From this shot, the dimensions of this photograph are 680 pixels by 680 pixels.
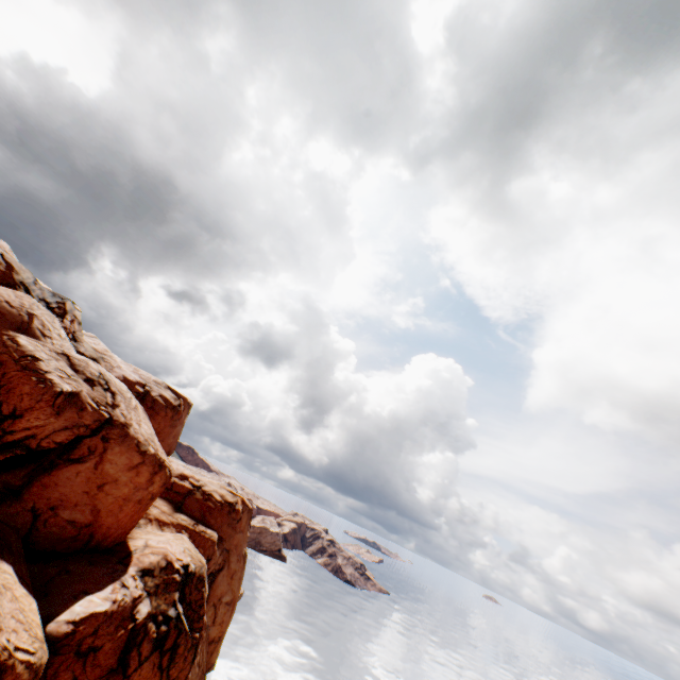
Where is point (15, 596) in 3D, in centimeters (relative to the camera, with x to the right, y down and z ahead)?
(-1653, 1307, 1731)

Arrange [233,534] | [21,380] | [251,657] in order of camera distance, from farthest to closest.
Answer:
1. [251,657]
2. [233,534]
3. [21,380]

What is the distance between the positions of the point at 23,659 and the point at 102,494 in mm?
12065

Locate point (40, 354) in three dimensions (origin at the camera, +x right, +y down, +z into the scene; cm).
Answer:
(-2213, 106, 2516)

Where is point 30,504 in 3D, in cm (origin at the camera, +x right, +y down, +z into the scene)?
(-2165, 1147, 2377)

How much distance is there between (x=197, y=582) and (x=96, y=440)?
1499 centimetres

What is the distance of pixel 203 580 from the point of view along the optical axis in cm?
3006

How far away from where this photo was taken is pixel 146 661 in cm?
2247

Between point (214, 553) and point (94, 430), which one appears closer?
point (94, 430)

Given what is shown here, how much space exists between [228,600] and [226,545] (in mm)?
7107

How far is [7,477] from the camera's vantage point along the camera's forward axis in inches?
914

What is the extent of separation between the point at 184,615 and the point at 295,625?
2122 inches

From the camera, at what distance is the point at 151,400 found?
120 feet

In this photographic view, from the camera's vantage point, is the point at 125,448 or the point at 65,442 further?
the point at 125,448

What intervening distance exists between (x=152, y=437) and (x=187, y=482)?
1724cm

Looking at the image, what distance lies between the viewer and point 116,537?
28062 millimetres

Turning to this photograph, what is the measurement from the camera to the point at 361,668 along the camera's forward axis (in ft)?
207

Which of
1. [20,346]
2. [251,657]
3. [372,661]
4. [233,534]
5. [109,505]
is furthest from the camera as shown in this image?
[372,661]

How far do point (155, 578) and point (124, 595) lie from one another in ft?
11.1

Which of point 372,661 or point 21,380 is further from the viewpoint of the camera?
point 372,661

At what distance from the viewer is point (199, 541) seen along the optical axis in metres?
41.0

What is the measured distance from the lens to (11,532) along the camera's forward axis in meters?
20.1

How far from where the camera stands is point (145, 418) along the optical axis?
33312 millimetres
